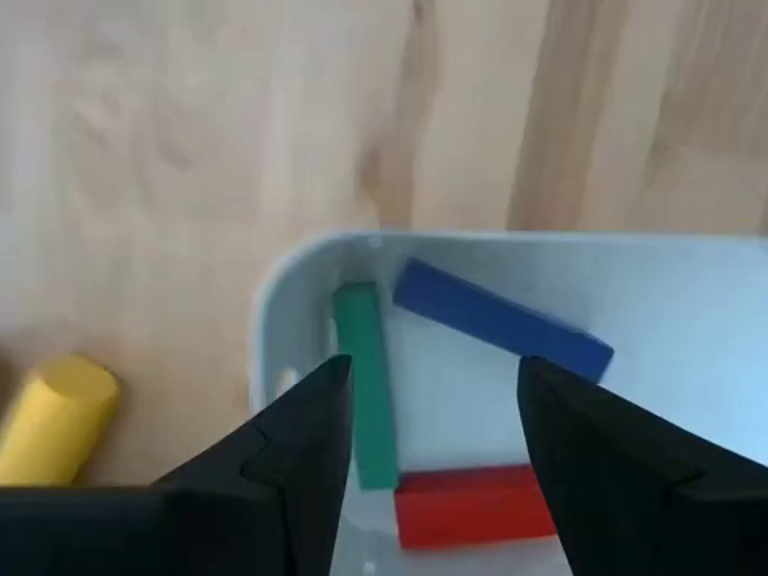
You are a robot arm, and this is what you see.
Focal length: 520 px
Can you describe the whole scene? A pale tray with rounded corners sits on a light wooden surface, holding a green, a blue and a red block. A yellow cylinder lies outside it on the left. Two black gripper fingers reach in from the bottom of the view.
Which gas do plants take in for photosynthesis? Carbon dioxide
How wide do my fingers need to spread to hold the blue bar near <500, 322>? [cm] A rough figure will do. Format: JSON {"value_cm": 2}
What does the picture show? A black gripper is held over a pale tray of coloured blocks on a wooden surface.
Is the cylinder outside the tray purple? No, the cylinder outside the tray is yellow.
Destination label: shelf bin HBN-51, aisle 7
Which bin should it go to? Bin HBN-51
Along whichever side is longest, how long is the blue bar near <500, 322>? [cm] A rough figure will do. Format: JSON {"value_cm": 9}
